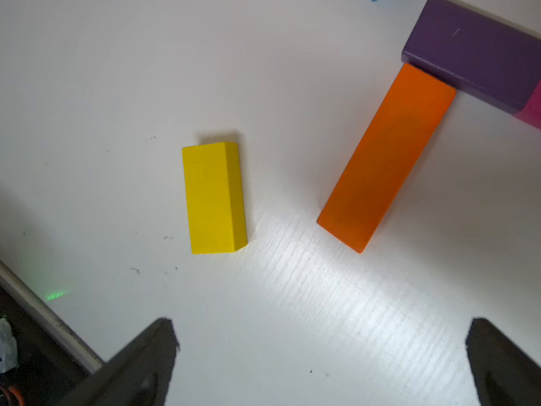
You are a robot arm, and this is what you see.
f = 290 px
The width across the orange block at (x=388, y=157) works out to 0.029 metres.
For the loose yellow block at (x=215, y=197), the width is 0.033 metres.
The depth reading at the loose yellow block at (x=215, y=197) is 0.170 metres.
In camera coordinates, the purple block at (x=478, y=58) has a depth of 0.134 metres.
